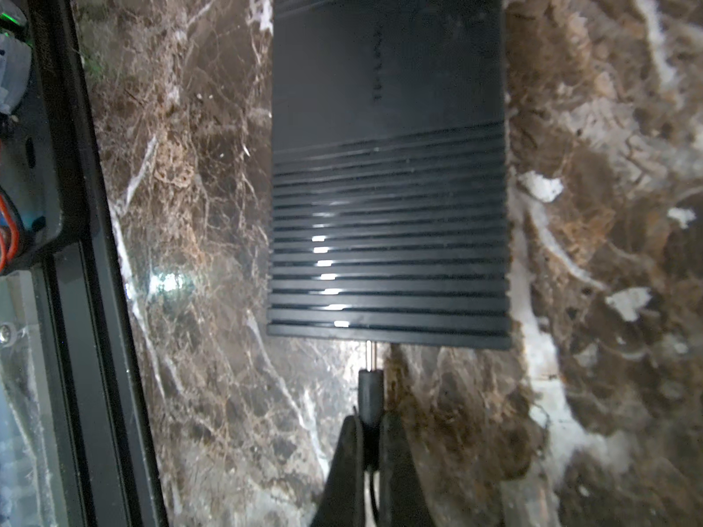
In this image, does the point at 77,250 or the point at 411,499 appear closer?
the point at 411,499

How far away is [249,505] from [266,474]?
0.58 inches

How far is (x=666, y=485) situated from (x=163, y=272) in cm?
19.0

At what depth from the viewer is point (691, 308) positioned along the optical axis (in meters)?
0.073

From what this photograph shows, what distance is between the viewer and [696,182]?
7.3 centimetres

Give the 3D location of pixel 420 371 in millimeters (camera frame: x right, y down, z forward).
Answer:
(23, 34, 98)

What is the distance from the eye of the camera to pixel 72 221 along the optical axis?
0.154 m

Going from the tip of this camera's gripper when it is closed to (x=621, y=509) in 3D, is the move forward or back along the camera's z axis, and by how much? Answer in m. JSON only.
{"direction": "back", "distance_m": 0.017}

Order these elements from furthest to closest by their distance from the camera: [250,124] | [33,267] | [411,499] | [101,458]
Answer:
1. [33,267]
2. [101,458]
3. [250,124]
4. [411,499]

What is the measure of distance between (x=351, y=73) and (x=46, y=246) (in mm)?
171

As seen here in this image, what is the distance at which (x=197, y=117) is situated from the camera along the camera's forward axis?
0.448 ft

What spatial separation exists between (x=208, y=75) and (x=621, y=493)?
204 millimetres

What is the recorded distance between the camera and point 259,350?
0.398ft

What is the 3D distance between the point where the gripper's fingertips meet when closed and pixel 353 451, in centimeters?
2.0

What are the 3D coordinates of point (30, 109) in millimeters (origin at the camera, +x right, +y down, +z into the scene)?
(-164, -74, 164)

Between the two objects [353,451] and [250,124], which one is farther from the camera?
[250,124]

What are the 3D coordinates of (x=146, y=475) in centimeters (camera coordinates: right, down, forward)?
(-9.1, 8.9, 14.0)

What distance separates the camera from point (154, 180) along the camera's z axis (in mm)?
145

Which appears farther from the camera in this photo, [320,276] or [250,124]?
[250,124]

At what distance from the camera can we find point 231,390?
0.412ft

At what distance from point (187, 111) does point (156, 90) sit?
2.3cm

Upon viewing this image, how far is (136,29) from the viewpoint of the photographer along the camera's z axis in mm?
153

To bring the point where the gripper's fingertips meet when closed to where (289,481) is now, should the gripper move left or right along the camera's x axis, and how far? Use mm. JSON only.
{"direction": "left", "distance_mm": 29}

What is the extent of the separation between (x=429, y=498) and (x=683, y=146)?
123 mm

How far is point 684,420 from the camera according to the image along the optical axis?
0.073m

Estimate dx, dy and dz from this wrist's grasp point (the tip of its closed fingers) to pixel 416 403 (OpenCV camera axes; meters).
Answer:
(0.016, -0.006, 0.003)

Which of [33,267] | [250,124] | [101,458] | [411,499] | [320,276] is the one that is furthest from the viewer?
[33,267]
